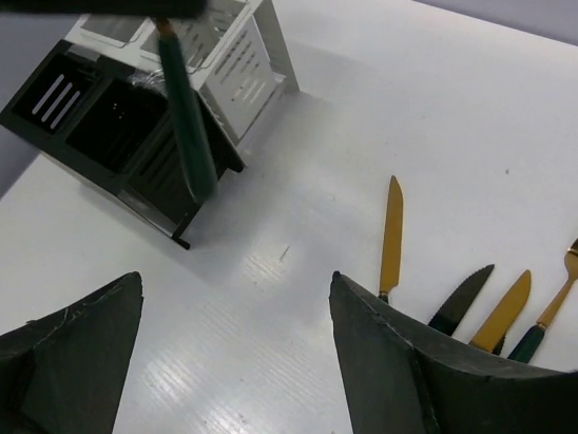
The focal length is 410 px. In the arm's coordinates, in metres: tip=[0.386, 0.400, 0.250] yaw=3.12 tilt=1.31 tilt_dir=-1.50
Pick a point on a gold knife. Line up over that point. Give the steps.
Gold knife: at (497, 324)
Going straight down, the gripper lands at: (330, 360)
Offset right in the picture ≈ 0.131 m
Offset up in the picture ≈ 0.022 m
Picture right, in the arm's axes = (cos(yaw), sin(yaw)) = (cos(3.12), sin(3.12)) = (-1.000, 0.022)
Picture up, in the arm's axes = (-sin(yaw), cos(yaw)) = (-0.022, -1.000)
Move = offset right × picture right + offset up × picture up = 0.131 × (-1.000, 0.022) + 0.022 × (-0.022, -1.000) = (-0.131, -0.019) m
Target = tip + move = (0.386, 0.400) + (-0.131, -0.019) = (0.255, 0.381) m
Length of the move = √((-0.131)² + (-0.019)²) = 0.132 m
Lined up before the move (within 0.02 m)? 0.132 ≥ 0.02, so no
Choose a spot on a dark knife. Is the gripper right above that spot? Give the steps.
Dark knife: at (445, 321)
Going straight down, the gripper lands at: (330, 360)
Offset right in the picture ≈ 0.094 m
Offset up in the picture ≈ 0.026 m
Picture right, in the arm's axes = (cos(yaw), sin(yaw)) = (cos(3.12), sin(3.12)) = (-1.000, 0.022)
Picture up, in the arm's axes = (-sin(yaw), cos(yaw)) = (-0.022, -1.000)
Move = offset right × picture right + offset up × picture up = 0.094 × (-1.000, 0.022) + 0.026 × (-0.022, -1.000) = (-0.095, -0.024) m
Target = tip + move = (0.386, 0.400) + (-0.095, -0.024) = (0.291, 0.376) m
Length of the move = √((-0.095)² + (-0.024)²) = 0.098 m
Lined up (within 0.02 m)? 0.098 ≥ 0.02, so no
